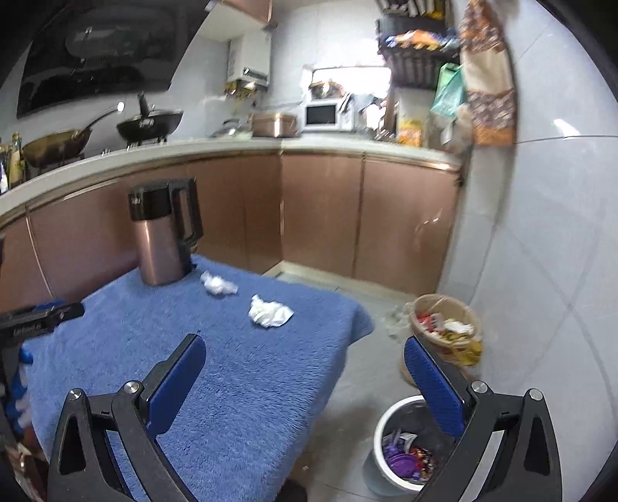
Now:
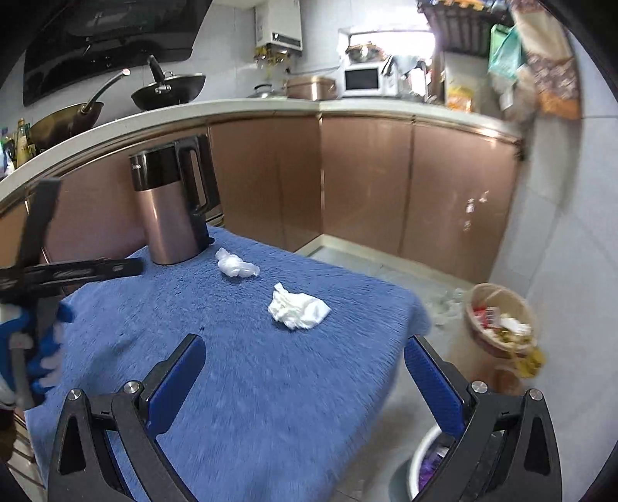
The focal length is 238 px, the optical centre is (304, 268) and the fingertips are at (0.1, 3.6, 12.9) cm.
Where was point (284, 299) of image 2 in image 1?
[259, 306]
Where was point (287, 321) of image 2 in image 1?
[263, 322]
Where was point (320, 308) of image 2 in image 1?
[286, 311]
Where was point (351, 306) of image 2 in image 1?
[308, 310]
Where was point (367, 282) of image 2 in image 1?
[321, 293]
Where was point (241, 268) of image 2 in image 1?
[224, 286]
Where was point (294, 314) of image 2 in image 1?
[268, 316]
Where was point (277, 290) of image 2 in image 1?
[254, 300]
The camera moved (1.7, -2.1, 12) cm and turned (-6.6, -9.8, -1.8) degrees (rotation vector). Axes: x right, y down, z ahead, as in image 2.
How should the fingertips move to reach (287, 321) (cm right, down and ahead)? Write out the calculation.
In image 1: (263, 322)
Lens distortion: small
With the camera's turn undone = (263, 322) rotated by (6.6, 9.8, 1.8) degrees = (303, 293)
Parallax in y = 293 - 321 = -28 px
Pixels from centre = 293 - 268 = 25 px
Depth = (focal length × move down - pixels from centre × move ahead) / parallax = (238 × (-2.1) - 25 × 12) / (-28) = (-499.8 - 300) / (-28) = -799.8 / (-28) = 28.6 cm
Right of the camera = (x - centre x) × depth / focal length = (287 - 304) × 28.6 / 238 = -2.0 cm
Down from the camera = (y - centre y) × depth / focal length = (321 - 268) × 28.6 / 238 = 6.4 cm
From the fingertips = (right, down, depth) - fingertips = (-2.0, 6.4, 28.6) - (0.1, 3.6, 12.9) = (-2.1, 2.8, 15.7) cm
Is that point where the fingertips would close? no
